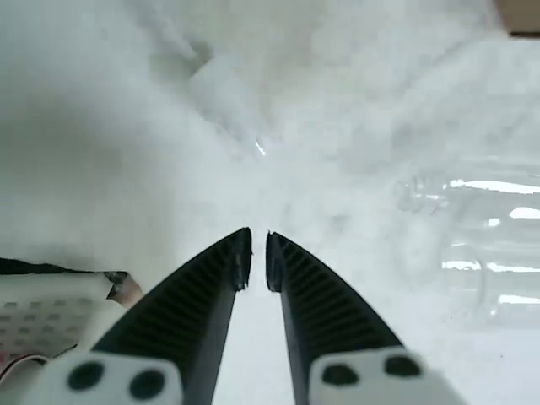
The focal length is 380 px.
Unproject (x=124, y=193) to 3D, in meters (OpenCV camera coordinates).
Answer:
(-0.073, -0.004, 0.181)

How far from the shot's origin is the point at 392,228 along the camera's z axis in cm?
19.3

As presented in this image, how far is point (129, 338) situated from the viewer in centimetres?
8.5

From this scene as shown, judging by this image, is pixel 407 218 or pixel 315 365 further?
pixel 407 218

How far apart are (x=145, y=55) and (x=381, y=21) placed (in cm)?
10.2

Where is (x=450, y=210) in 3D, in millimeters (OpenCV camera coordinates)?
(87, 4, 192)

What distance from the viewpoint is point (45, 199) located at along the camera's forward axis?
181mm

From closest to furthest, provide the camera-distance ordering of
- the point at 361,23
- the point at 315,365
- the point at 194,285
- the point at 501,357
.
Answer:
1. the point at 315,365
2. the point at 194,285
3. the point at 361,23
4. the point at 501,357

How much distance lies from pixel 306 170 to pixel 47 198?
0.405ft

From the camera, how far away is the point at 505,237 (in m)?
0.20

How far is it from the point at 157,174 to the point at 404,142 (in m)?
0.12

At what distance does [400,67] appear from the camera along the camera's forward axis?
0.557 ft

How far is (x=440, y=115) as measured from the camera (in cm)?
17.7

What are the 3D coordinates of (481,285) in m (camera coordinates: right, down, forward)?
(0.111, 0.045, 0.208)

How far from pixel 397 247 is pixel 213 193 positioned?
0.321 ft

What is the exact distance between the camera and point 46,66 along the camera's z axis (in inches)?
6.38

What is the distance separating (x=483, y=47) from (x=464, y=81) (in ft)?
0.05

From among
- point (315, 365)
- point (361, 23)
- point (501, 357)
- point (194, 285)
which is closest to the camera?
point (315, 365)

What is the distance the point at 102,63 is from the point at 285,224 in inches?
4.27

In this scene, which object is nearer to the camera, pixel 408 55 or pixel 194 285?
pixel 194 285

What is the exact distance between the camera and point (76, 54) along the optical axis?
16.1 cm

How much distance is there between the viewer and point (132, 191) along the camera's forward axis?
0.594 ft
